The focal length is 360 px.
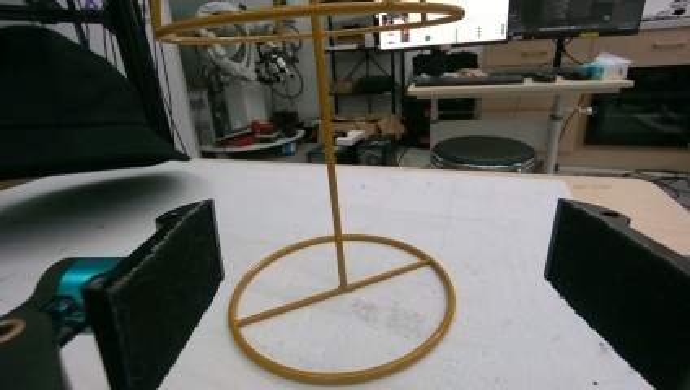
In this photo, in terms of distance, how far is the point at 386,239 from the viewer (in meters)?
0.32

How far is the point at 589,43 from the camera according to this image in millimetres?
2042

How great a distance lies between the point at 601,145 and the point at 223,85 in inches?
110.56

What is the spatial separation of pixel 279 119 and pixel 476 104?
1.78m

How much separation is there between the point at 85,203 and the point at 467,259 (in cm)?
48.5

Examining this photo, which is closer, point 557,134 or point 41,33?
point 41,33

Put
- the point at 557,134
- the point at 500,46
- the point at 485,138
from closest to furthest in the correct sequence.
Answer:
1. the point at 485,138
2. the point at 557,134
3. the point at 500,46

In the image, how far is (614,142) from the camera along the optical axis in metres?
2.19

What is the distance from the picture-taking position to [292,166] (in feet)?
1.84

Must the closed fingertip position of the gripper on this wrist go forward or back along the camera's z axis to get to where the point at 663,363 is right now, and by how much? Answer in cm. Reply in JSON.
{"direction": "back", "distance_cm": 4.6}

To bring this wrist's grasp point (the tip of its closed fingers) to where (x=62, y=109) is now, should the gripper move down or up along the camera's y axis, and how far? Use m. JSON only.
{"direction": "up", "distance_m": 0.102}

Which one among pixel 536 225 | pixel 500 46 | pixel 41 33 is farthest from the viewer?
pixel 500 46

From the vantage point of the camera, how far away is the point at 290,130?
3.18 metres

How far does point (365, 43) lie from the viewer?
114.79 inches

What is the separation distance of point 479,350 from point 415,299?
0.177 ft

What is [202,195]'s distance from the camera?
0.46 m

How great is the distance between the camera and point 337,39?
3093 mm

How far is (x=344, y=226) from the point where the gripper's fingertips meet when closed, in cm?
24.4

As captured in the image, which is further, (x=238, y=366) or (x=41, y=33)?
(x=41, y=33)

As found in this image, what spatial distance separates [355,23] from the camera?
318.5cm

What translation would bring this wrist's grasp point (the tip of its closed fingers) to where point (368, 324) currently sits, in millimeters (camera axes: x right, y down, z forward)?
(6, 76, 112)

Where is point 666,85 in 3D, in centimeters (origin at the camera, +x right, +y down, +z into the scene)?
(183.0, -62.2, 200.1)

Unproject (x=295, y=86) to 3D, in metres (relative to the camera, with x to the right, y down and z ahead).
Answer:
(-0.498, -1.085, 3.566)

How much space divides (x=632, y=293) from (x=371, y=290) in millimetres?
196

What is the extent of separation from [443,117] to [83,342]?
108.85 inches

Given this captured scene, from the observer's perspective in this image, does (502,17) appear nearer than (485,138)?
No

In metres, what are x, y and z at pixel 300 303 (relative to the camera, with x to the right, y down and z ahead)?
(-0.031, 0.075, 0.244)
